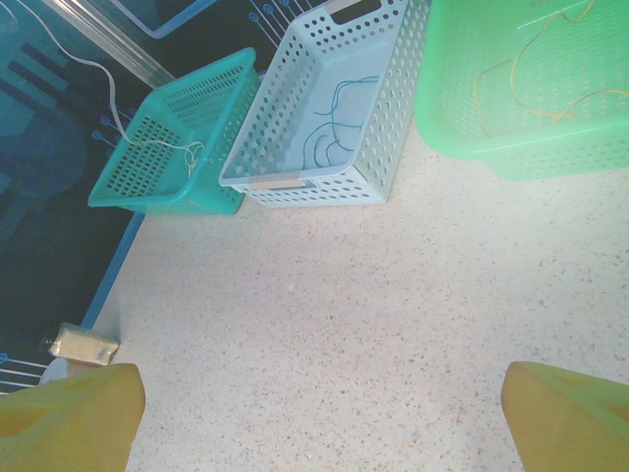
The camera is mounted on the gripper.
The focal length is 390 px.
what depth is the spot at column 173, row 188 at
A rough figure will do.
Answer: 74 cm
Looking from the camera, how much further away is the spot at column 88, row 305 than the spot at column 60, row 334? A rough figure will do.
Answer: 22 cm
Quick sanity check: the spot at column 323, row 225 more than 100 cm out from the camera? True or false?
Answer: false
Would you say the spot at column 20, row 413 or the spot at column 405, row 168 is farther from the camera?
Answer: the spot at column 405, row 168
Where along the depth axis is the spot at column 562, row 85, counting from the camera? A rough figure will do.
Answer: 35 cm
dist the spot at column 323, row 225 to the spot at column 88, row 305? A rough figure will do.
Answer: 58 cm
